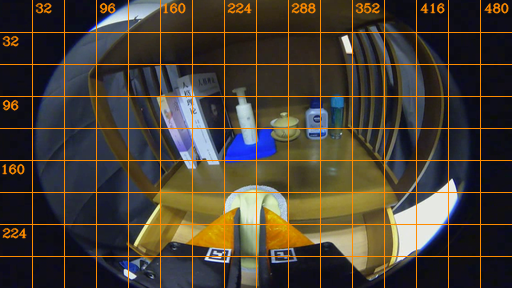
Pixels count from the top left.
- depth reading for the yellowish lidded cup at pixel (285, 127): 39.2 centimetres
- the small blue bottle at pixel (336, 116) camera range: 35.7 centimetres
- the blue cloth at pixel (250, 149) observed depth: 38.1 centimetres
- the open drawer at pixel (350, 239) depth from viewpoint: 20.6 centimetres
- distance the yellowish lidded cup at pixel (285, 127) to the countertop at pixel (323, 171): 17.1 centimetres
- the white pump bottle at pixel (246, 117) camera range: 38.7 centimetres
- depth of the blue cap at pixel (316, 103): 35.6 centimetres
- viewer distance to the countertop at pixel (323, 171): 28.4 centimetres
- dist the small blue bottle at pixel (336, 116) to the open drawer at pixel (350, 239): 36.0 centimetres
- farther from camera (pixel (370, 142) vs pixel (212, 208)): pixel (370, 142)
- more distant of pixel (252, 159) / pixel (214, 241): pixel (252, 159)
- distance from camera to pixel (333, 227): 25.3 centimetres
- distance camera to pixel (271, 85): 42.5 centimetres
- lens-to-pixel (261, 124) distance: 50.2 centimetres
